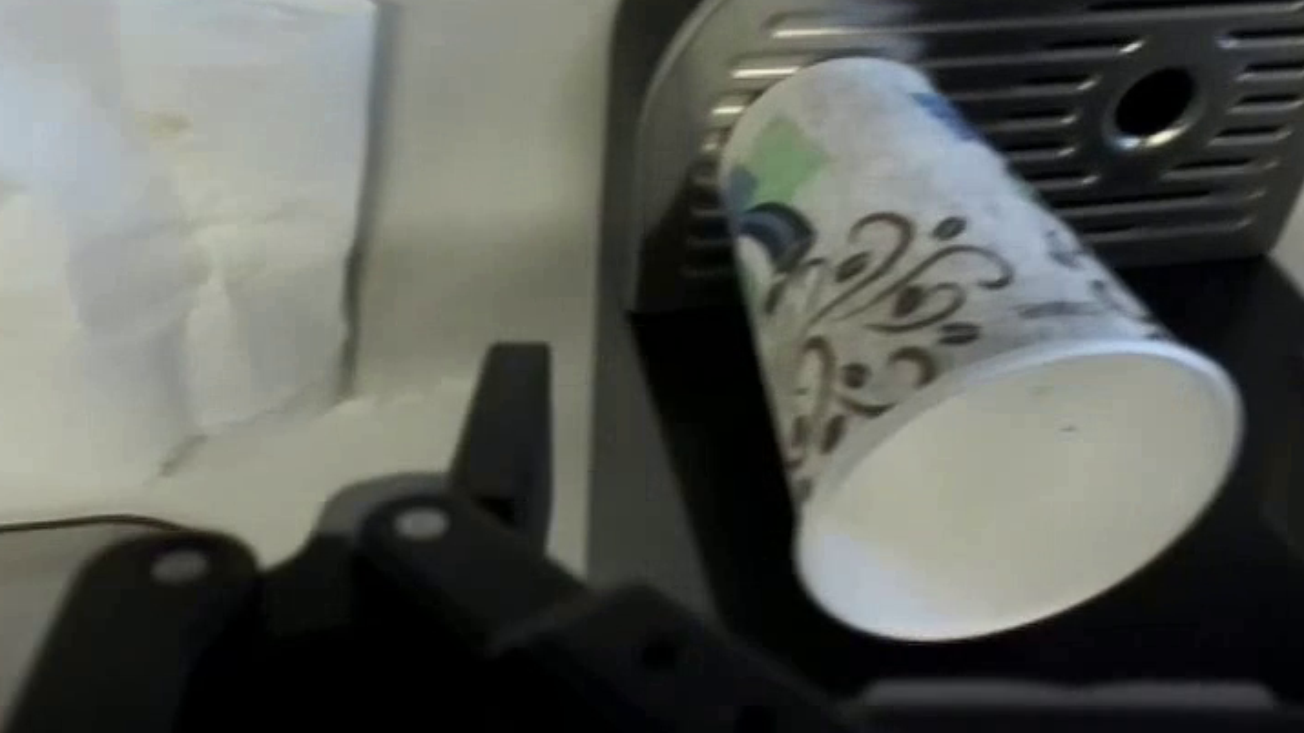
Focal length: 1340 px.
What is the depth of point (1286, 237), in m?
0.47
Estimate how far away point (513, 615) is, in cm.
9.9
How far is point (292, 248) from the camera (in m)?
0.37
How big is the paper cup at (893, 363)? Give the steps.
Real size ≈ 12.5 cm
Edge pixels: (719, 191), (1117, 584)
Size in the image = √((1117 − 719)² + (584 − 191)²) = 559 px
